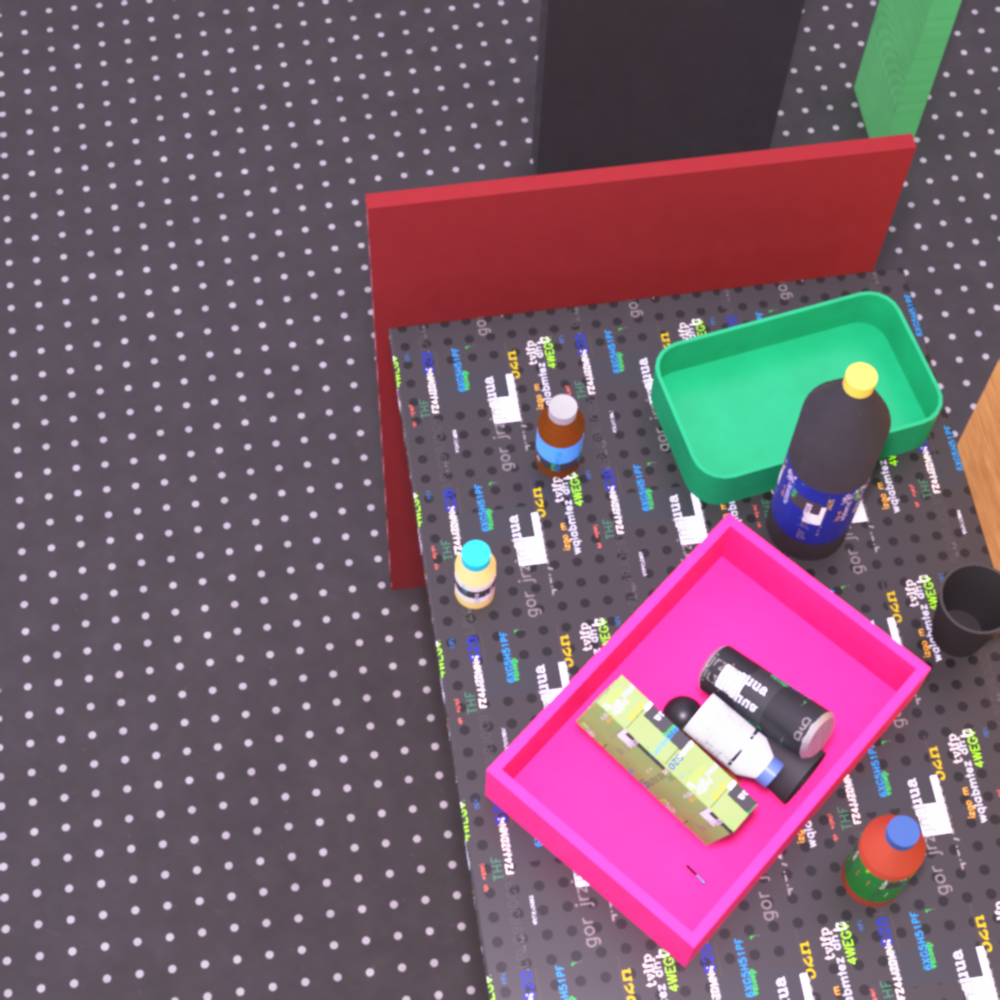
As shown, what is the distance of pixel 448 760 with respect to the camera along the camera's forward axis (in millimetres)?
2863

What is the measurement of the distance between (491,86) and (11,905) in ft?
5.482

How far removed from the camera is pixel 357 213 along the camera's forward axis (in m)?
3.323

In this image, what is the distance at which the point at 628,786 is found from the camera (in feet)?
6.287

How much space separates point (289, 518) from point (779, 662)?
1243 mm

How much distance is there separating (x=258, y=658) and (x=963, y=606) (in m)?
1.273

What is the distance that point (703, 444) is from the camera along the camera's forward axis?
82.71 inches

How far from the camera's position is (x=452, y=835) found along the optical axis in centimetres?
280.9

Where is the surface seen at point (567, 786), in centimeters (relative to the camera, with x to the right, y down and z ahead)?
(6.8, 28.9, 191.5)

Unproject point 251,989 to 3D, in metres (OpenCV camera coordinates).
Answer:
(-0.354, 0.697, 2.698)

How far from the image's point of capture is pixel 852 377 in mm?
1785

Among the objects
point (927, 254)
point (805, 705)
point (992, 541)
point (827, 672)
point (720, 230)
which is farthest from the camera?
point (927, 254)

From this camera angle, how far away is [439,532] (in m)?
2.046

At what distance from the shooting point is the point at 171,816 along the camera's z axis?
9.227ft

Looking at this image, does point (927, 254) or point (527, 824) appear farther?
point (927, 254)

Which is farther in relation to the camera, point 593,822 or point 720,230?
point 720,230

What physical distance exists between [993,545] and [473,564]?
961 millimetres

